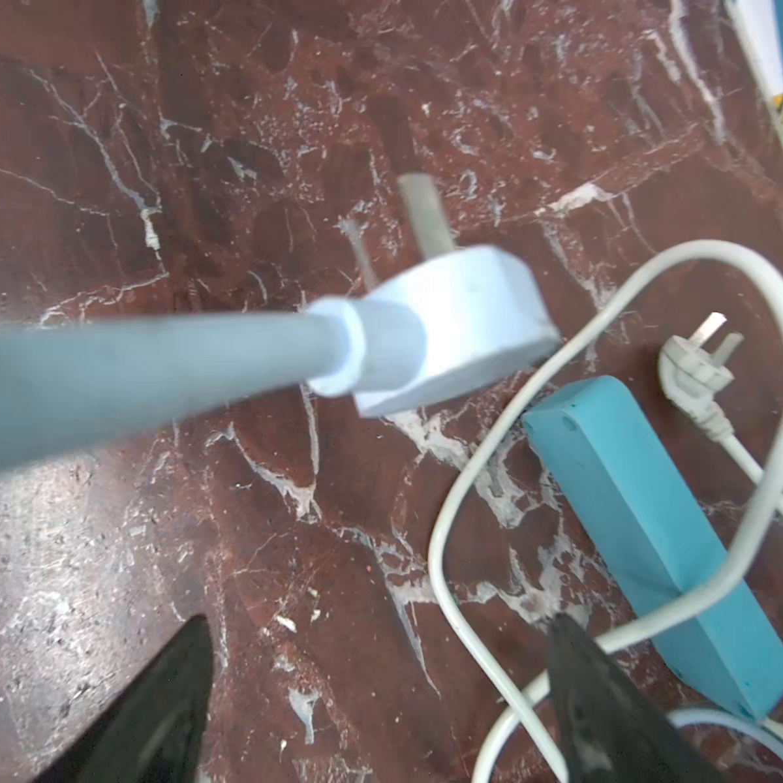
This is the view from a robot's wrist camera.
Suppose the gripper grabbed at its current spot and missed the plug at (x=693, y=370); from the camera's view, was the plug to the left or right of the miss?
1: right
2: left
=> 1: right
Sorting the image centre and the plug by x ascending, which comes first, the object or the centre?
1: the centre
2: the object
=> 1: the centre
